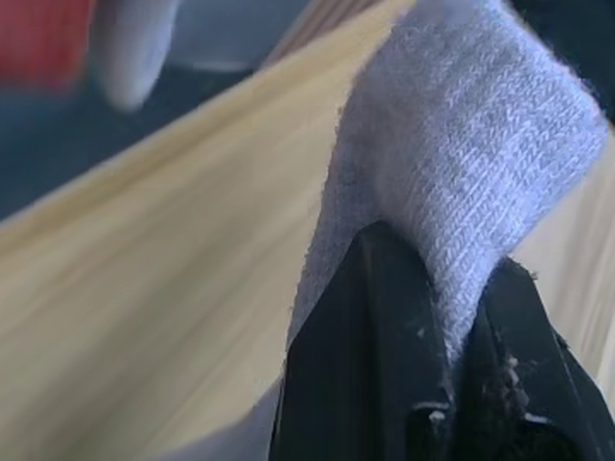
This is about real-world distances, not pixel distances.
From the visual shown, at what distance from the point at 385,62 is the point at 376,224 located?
0.078ft

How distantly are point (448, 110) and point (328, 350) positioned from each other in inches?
1.20

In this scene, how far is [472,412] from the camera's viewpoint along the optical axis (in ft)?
0.217

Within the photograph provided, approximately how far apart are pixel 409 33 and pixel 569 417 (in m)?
0.051

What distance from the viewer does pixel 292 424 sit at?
2.50 inches

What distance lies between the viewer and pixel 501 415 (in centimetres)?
6.2

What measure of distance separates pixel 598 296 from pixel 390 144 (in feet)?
1.142

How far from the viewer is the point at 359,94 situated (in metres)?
0.092

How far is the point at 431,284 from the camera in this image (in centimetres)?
7.1

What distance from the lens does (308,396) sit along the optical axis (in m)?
0.065

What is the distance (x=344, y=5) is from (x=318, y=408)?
53.1cm

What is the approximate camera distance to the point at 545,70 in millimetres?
74

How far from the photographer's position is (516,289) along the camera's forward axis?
0.073 m

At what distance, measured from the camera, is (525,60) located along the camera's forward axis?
74mm

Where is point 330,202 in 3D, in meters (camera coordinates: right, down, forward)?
(0.004, -0.004, 0.098)

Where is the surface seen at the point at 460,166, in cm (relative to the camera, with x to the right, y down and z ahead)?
(1.7, -0.7, 7.4)

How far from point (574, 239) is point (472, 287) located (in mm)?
369

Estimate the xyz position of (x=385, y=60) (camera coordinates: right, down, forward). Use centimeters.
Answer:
(1.0, -2.2, 8.8)
